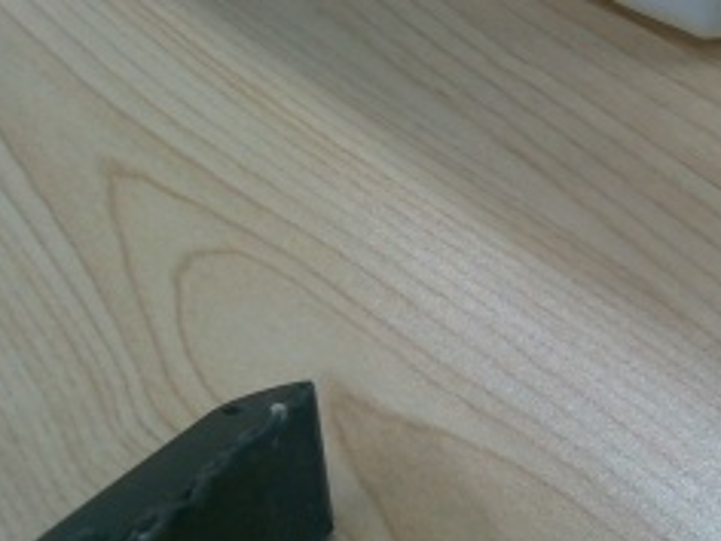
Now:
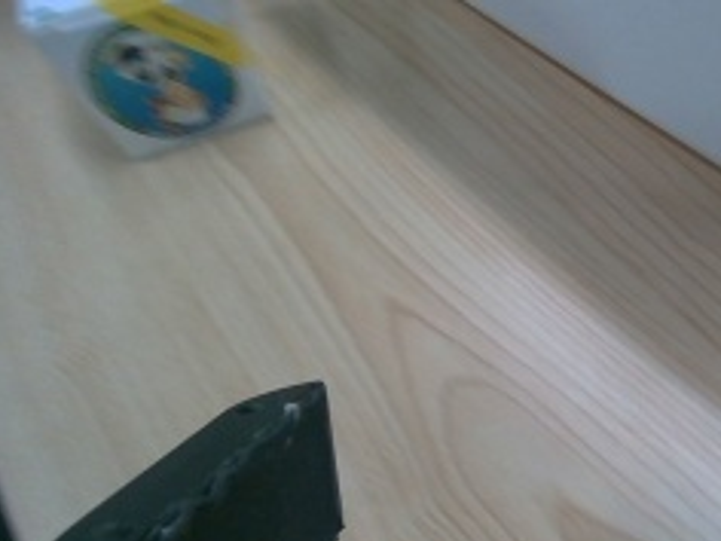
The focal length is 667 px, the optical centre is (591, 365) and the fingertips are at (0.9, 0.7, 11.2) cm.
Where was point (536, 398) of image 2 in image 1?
[306, 265]
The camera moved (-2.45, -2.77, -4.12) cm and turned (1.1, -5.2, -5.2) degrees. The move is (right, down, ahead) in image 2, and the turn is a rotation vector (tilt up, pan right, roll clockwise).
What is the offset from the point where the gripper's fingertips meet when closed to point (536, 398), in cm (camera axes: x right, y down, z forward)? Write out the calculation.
Same point in image 1: (306, 265)
Lens distortion: small
Without the rotation = (306, 265) rotated by (-1.1, 5.2, 5.2) degrees = (385, 259)
Shift in x = 385 - 536 = -151 px
Pixels from centre = 385 - 591 = -206 px
Depth = (focal length · move right - pixels from centre · move ahead) / shift = (667 · (-2.45) - (-206) · (-4.12)) / (-151) = (-1634.15 - 848.72) / (-151) = -2482.87 / (-151) = 16.4 cm
Right of the camera = (x - centre x) · depth / focal length = (536 - 591) · 16.4 / 667 = -1.4 cm
Down from the camera = (y - centre y) · depth / focal length = (398 - 365) · 16.4 / 667 = 0.8 cm
From the fingertips = (right, down, depth) - fingertips = (-1.4, 0.8, 16.4) - (0.9, 0.7, 11.2) = (-2.3, 0.1, 5.2) cm
Is that point where the fingertips would close? no
